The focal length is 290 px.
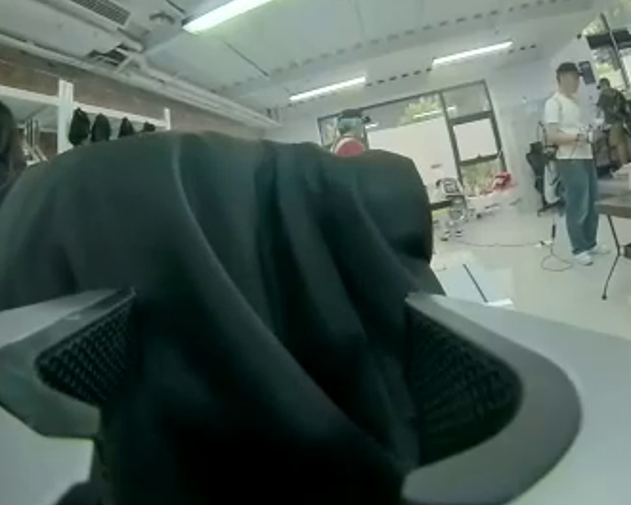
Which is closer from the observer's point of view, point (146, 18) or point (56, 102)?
point (56, 102)

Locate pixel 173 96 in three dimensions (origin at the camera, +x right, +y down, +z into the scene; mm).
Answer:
(-1818, -1906, 3009)

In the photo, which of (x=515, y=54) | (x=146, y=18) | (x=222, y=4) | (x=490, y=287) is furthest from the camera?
(x=515, y=54)

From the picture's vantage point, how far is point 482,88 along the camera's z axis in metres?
4.259

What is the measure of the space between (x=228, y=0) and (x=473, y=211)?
16.732 ft

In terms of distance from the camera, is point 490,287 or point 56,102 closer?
point 490,287

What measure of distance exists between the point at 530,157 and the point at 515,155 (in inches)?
10.65

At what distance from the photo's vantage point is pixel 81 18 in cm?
128.5

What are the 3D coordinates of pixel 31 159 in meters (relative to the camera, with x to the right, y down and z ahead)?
(-2.053, -0.509, 1.442)

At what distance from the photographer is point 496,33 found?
3074 millimetres

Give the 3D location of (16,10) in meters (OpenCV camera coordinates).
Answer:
(-2.130, -1.521, 0.883)

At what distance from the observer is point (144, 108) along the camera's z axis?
8.961 ft

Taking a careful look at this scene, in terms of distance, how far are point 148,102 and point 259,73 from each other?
5.965 ft

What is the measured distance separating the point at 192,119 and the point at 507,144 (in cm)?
532.9

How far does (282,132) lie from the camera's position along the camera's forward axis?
488.3cm

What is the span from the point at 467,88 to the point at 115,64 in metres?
5.379

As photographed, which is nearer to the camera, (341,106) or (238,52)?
(238,52)

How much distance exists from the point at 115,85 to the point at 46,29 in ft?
3.622

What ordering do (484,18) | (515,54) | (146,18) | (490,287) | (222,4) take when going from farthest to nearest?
1. (515,54)
2. (484,18)
3. (146,18)
4. (222,4)
5. (490,287)

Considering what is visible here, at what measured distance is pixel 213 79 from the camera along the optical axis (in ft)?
11.889

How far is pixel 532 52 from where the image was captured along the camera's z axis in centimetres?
387.4

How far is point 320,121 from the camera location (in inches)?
185.17

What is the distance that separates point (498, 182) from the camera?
478.4cm
